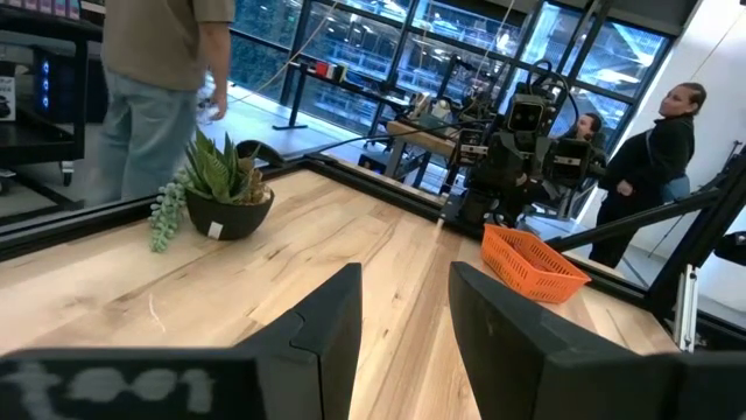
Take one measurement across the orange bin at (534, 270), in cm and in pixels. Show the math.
True size ≈ 15.7 cm
Edge pixels: (485, 233), (569, 296)
Apparent size = √((569 - 485)² + (296 - 233)²) = 105 px
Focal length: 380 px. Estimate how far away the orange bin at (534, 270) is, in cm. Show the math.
Depth = focal length × true size / apparent size = 380 × 15.7 / 105 = 56.8 cm
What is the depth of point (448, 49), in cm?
372.2
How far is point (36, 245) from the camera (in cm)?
33.4
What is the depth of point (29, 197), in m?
1.829
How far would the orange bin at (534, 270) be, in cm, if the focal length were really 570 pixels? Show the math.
Depth = focal length × true size / apparent size = 570 × 15.7 / 105 = 85.2 cm
